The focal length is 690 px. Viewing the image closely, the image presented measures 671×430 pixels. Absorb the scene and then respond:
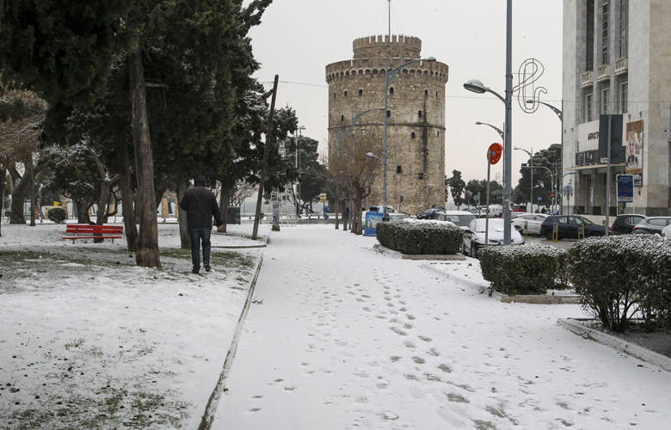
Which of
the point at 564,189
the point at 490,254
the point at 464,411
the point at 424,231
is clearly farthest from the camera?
the point at 564,189

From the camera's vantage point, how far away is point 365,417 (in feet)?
17.3

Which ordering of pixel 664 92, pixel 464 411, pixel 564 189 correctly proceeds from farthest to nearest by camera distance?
pixel 564 189 → pixel 664 92 → pixel 464 411

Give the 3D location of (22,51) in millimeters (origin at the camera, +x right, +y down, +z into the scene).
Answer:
(-2801, -1468, 6164)

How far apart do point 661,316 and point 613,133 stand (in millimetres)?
7958

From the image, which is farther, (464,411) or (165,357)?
(165,357)

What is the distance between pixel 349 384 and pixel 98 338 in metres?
2.80

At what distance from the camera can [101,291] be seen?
32.8 ft

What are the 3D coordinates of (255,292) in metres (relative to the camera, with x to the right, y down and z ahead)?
(-1.48, 1.44, 12.77)

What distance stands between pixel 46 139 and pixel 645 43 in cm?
4306

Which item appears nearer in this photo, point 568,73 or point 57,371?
point 57,371

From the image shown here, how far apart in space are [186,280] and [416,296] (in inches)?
163

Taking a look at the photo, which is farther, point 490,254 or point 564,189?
point 564,189

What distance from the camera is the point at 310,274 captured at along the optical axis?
638 inches

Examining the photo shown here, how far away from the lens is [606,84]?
177ft

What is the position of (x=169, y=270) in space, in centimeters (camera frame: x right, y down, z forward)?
(-328, 110, 1362)

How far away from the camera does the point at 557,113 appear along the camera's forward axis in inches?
1563

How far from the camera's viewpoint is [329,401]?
18.7ft

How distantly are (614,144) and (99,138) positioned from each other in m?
12.8

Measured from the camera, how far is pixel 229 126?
51.3 ft

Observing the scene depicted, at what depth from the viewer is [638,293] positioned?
7242 mm

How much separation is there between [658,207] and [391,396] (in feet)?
152

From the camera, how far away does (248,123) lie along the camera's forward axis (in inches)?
992
